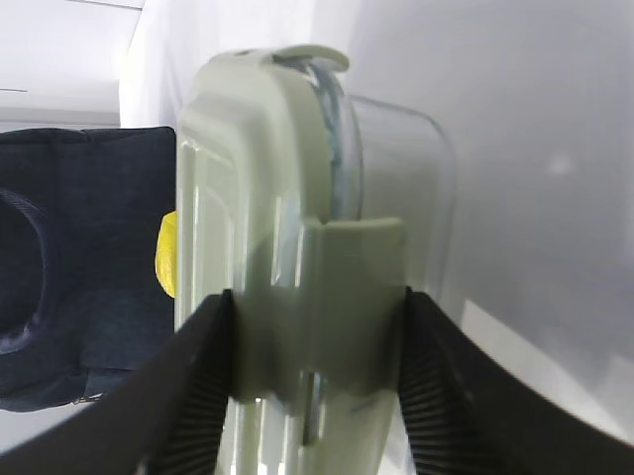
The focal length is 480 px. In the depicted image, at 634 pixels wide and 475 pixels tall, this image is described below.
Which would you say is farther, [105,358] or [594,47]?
[105,358]

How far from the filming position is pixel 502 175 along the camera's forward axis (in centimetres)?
13.2

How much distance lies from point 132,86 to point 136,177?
364 millimetres

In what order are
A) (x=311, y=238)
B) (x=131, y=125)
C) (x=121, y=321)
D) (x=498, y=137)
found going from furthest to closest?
1. (x=131, y=125)
2. (x=121, y=321)
3. (x=498, y=137)
4. (x=311, y=238)

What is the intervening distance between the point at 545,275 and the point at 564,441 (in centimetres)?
6.7

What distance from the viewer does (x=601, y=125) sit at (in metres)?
0.108

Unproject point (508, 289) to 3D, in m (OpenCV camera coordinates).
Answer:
(0.051, 0.019, 0.132)

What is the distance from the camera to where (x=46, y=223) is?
36.2 centimetres

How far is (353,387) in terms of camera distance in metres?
0.105

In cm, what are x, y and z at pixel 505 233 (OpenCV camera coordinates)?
(5.0, 0.4, 13.2)

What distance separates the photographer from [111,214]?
1.345 feet

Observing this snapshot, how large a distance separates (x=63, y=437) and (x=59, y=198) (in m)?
0.373

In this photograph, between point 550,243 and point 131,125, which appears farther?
point 131,125

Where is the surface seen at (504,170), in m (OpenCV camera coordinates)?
(0.050, -0.013, 0.131)

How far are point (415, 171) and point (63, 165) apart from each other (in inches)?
13.86

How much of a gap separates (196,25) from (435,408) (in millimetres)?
388

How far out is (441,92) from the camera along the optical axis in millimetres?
152

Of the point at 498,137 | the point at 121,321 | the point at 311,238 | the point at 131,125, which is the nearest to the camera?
the point at 311,238

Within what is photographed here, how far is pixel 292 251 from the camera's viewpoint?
0.097 m

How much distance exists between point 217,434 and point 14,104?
3.584 feet

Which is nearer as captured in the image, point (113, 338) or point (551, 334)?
point (551, 334)

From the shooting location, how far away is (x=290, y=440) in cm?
10.5

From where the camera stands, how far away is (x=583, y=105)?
0.365 feet
